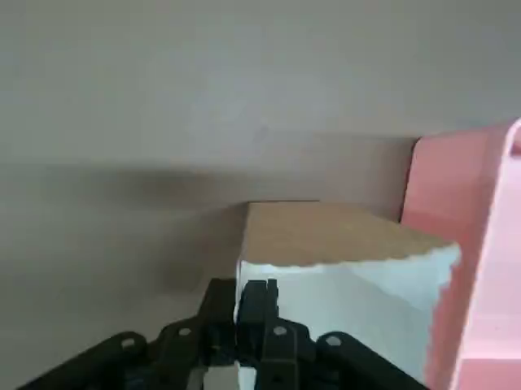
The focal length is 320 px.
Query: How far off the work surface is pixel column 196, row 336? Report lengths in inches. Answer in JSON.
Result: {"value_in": 6.7}
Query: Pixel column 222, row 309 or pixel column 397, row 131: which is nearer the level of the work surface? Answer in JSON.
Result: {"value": "pixel column 397, row 131"}
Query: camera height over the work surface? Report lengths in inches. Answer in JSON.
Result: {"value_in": 10.4}
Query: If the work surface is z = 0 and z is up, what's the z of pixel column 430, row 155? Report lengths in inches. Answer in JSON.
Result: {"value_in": 1.2}
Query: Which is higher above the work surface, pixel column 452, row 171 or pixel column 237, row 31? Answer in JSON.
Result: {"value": "pixel column 452, row 171"}
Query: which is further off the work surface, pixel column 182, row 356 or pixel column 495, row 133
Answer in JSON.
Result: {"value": "pixel column 182, row 356"}
